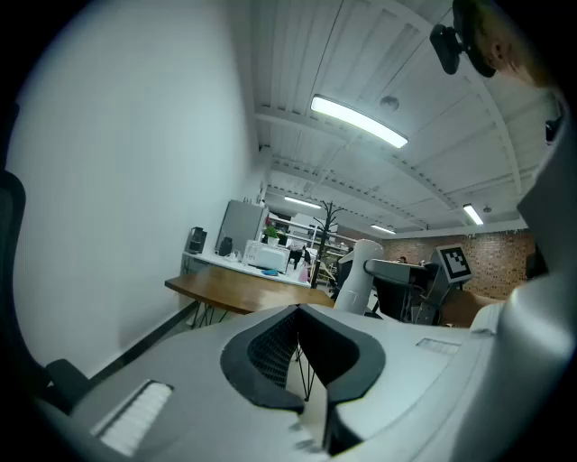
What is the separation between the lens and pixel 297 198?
4.083 meters

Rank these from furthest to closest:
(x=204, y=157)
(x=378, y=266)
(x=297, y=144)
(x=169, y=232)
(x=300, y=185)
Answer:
(x=300, y=185)
(x=297, y=144)
(x=204, y=157)
(x=169, y=232)
(x=378, y=266)

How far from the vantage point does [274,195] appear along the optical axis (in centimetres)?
399.2

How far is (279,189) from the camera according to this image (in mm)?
3998

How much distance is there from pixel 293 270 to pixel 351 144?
188.4cm

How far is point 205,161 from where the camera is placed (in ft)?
3.259

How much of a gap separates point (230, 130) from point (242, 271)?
142.5cm

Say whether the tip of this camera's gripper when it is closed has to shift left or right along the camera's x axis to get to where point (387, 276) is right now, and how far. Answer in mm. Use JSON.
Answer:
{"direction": "right", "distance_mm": 146}

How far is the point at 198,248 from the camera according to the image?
1.096 meters

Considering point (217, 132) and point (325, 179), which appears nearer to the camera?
point (217, 132)

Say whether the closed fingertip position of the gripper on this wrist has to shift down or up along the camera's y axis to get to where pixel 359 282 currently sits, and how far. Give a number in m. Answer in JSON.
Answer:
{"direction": "down", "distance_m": 0.035}

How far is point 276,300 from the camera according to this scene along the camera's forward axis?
0.722 meters

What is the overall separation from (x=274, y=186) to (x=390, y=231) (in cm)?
419.0

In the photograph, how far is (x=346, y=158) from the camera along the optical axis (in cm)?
221.7

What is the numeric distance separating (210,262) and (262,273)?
1.517ft

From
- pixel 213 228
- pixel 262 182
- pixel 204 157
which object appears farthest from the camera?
pixel 262 182

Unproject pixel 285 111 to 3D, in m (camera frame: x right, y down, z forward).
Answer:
(-0.069, -1.728, 1.572)

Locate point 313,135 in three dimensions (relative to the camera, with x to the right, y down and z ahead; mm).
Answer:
(378, -1576, 1940)

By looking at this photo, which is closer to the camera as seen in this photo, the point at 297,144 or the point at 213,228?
the point at 213,228

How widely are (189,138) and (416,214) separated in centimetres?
500.9

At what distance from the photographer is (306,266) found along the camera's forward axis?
1222 mm

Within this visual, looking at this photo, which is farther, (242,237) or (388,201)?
(388,201)

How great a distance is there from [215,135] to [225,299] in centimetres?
130.2

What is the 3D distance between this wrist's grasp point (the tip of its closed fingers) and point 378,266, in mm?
163

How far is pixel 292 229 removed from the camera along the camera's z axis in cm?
394.1

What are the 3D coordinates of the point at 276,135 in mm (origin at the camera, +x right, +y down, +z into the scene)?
(-247, -1726, 2137)

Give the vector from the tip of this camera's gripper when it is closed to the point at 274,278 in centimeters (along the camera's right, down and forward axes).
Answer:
(-14.0, 33.9, 100.1)
